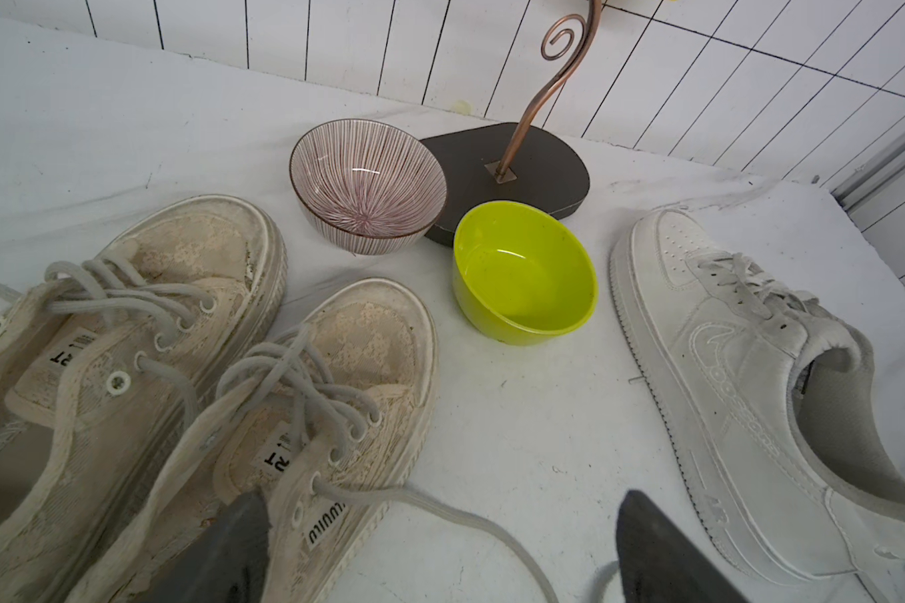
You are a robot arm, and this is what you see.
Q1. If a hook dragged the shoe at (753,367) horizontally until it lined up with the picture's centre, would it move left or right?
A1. Left

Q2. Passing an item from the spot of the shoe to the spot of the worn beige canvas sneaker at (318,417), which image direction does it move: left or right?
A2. Left

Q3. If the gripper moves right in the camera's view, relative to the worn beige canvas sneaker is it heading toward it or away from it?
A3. Away from it

